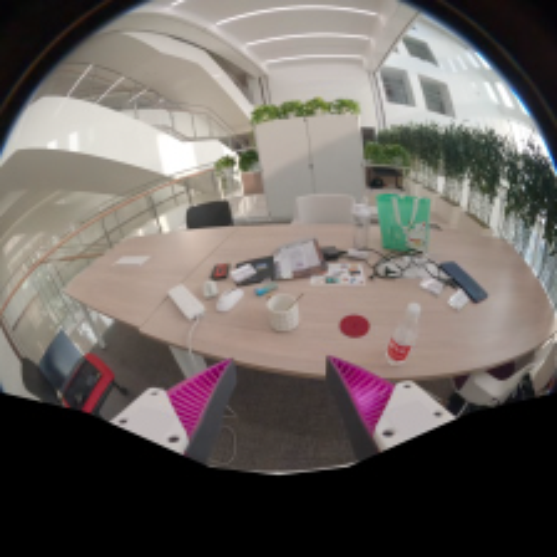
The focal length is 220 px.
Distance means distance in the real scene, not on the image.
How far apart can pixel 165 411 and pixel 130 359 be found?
203.5cm

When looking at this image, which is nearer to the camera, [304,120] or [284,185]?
[304,120]

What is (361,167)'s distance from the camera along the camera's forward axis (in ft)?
8.625

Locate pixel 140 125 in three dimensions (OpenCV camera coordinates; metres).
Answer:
(-2.630, -2.862, 2.609)

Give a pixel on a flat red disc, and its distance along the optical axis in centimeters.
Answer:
(359,322), 60.3 centimeters

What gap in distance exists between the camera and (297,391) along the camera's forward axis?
1.232 m

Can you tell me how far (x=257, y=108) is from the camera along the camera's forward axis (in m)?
2.516

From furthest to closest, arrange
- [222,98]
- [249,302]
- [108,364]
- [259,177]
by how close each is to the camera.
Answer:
[222,98] > [259,177] > [108,364] > [249,302]

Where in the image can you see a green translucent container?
(399, 225)

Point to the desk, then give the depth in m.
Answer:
(150, 294), 0.879 m

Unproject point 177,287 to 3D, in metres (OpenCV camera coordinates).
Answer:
(-0.428, 0.042, 0.842)

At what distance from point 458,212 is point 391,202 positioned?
8.565 ft

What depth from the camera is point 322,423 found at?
3.345ft

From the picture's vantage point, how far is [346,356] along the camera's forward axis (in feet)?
1.675

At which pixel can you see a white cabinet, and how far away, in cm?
(312, 155), 271.5 cm

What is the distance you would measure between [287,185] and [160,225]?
2.599 meters

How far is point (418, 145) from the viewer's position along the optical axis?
309.4 cm

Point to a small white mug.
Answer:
[284,312]

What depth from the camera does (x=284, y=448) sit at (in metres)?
0.911

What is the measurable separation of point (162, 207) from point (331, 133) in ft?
11.253

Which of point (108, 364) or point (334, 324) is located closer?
point (334, 324)

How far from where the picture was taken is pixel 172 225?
4124mm
